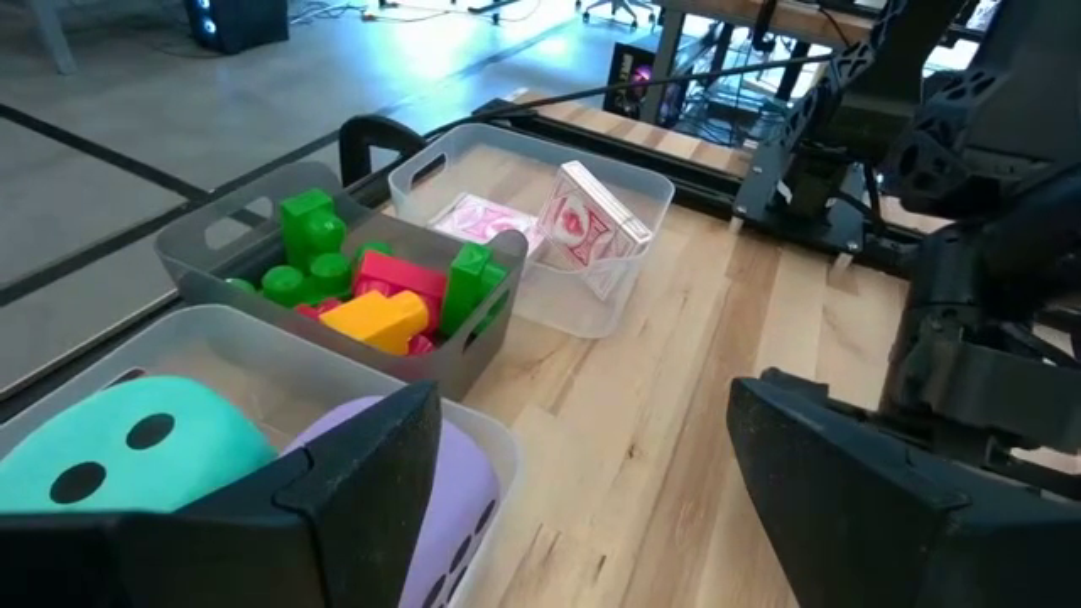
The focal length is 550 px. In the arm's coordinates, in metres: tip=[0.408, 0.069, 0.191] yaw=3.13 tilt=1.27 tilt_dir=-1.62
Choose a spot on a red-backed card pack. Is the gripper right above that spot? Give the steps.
Red-backed card pack: pixel (595, 230)
Spot straight below the gripper: below the picture
Gap right in the picture ≈ 0.043 m
Gap up in the picture ≈ 0.299 m
Picture right, in the arm's axes = (cos(yaw), sin(yaw)) = (cos(3.13), sin(3.13)) = (-1.000, 0.012)
Picture up, in the arm's axes = (-sin(yaw), cos(yaw)) = (-0.012, -1.000)
Move = gap right × picture right + gap up × picture up = 0.043 × (-1.000, 0.012) + 0.299 × (-0.012, -1.000) = (-0.047, -0.298) m
Goal = tip + move = (0.408, 0.069) + (-0.047, -0.298) = (0.361, -0.229) m
Length of the move = √((-0.047)² + (-0.298)²) = 0.302 m
Lined up (within 0.02 m)? 0.302 ≥ 0.02, so no
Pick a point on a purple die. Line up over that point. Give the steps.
Purple die: pixel (467, 483)
Spot straight below the gripper: below the picture
Gap right in the picture ≈ -0.029 m
Gap up in the picture ≈ 0.059 m
Picture right, in the arm's axes = (cos(yaw), sin(yaw)) = (cos(3.13), sin(3.13)) = (-1.000, 0.012)
Picture up, in the arm's axes = (-sin(yaw), cos(yaw)) = (-0.012, -1.000)
Move = gap right × picture right + gap up × picture up = -0.029 × (-1.000, 0.012) + 0.059 × (-0.012, -1.000) = (0.028, -0.059) m
Goal = tip + move = (0.408, 0.069) + (0.028, -0.059) = (0.436, 0.010) m
Length of the move = √(0.028² + (-0.059)²) = 0.065 m
Already lined up (within 0.02 m)? 0.065 ≥ 0.02, so no
